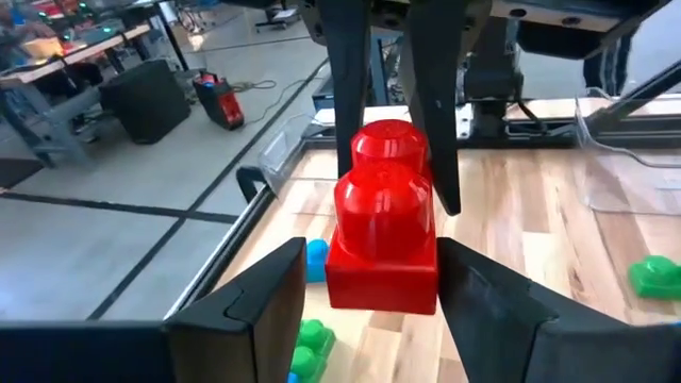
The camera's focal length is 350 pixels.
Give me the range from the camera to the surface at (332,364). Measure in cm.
37.7 centimeters
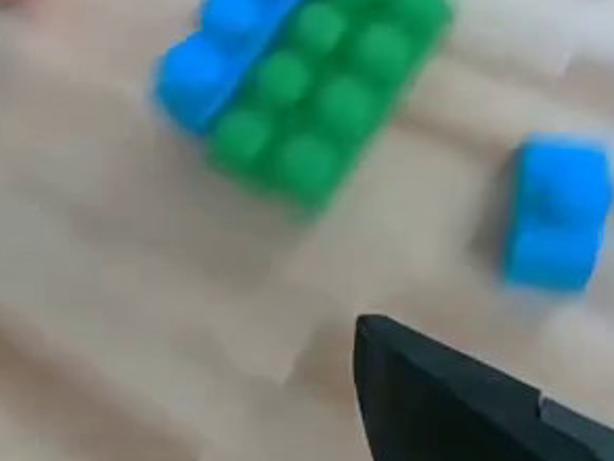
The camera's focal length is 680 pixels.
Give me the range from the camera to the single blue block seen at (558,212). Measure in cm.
28.5 centimeters
